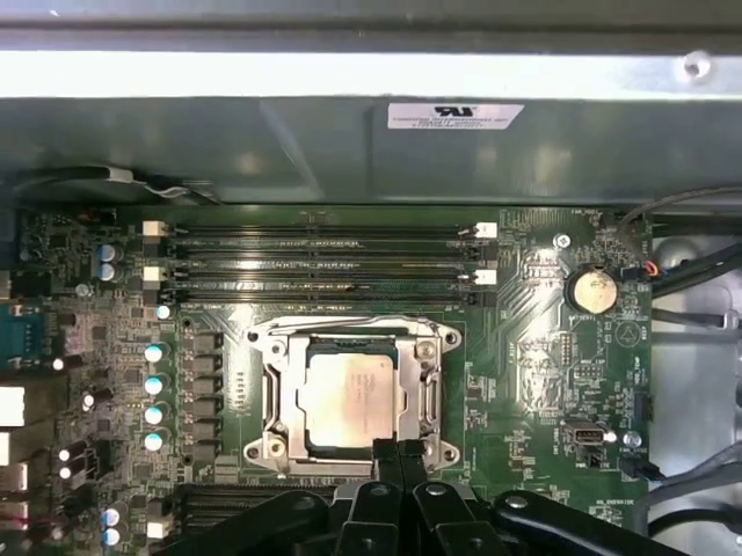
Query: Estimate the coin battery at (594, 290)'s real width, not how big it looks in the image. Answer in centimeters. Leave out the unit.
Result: 2.4
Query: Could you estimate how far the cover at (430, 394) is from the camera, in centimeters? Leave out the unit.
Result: 21.2
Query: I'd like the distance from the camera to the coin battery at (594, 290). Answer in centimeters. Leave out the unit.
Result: 21.2
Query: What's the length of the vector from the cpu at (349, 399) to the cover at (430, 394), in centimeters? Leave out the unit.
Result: 3.7
